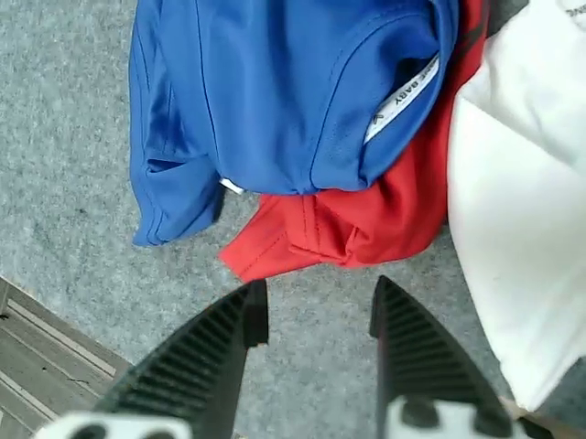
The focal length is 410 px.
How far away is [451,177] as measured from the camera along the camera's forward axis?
0.596 ft

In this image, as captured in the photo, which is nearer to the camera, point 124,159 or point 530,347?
point 530,347

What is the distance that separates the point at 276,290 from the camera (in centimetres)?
23.5

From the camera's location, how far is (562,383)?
0.183 metres

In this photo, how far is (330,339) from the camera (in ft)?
0.734

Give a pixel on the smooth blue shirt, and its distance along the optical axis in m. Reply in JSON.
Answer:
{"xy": [276, 82], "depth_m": 0.175}

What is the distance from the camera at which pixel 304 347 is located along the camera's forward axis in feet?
0.751

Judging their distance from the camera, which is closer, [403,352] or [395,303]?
[403,352]

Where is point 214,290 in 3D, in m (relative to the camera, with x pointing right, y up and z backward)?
(-0.046, -0.042, -0.250)

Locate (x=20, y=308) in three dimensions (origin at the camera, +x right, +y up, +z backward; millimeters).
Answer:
(-873, -284, -1335)

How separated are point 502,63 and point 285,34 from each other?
9.3 cm

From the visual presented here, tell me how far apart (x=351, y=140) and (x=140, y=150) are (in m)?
0.135

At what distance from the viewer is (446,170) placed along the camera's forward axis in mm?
187

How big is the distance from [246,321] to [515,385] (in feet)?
0.428

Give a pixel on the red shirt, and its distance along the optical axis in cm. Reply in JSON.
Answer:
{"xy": [385, 220], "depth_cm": 17.1}

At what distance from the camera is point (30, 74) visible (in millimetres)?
303

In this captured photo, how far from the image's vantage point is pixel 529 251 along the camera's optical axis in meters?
0.171

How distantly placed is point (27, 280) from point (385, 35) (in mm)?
295

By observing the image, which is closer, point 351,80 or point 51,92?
point 351,80
